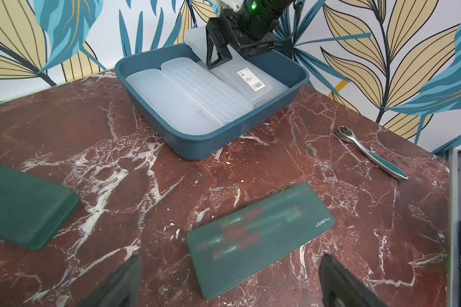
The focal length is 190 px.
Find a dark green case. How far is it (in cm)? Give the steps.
Location: (234, 246)
Opposite edges: (195, 269), (318, 197)
Size in pixels = sqrt((318 - 195)**2 + (269 - 197)**2) = 143 px
Actual size ~ 19.4 cm
Depth = focal length * actual size / size in pixels = 190 * 19.4 / 143 = 25.8 cm
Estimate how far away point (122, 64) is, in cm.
35.5
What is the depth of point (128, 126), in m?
0.359
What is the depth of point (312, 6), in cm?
50.6
